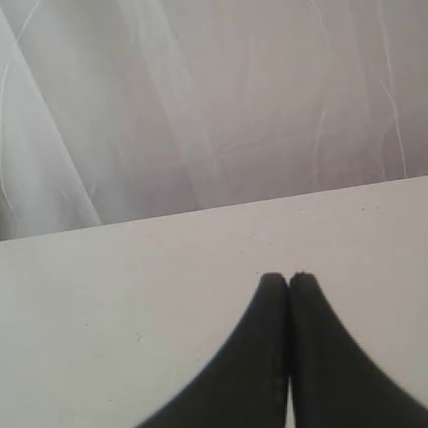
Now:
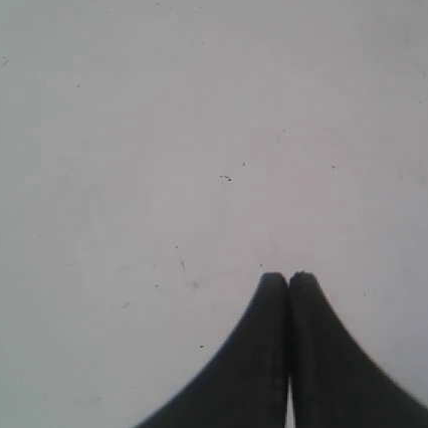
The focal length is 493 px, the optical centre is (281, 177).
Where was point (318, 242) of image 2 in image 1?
out of view
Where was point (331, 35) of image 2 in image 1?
[405, 299]
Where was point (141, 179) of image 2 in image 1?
out of view
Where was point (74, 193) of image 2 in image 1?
out of view
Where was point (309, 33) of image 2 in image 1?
[387, 298]
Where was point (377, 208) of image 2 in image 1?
out of view
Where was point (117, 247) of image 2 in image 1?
out of view
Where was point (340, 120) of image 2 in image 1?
[425, 391]
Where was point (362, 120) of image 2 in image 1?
out of view
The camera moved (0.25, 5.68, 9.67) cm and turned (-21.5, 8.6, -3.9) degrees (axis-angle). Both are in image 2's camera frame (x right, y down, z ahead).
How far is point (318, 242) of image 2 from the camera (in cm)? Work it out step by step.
Match in image 1: out of view, so can't triangulate
Estimated depth ≈ 27.8 cm
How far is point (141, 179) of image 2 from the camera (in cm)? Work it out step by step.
Match in image 1: out of view, so can't triangulate
Estimated depth ≈ 31.9 cm
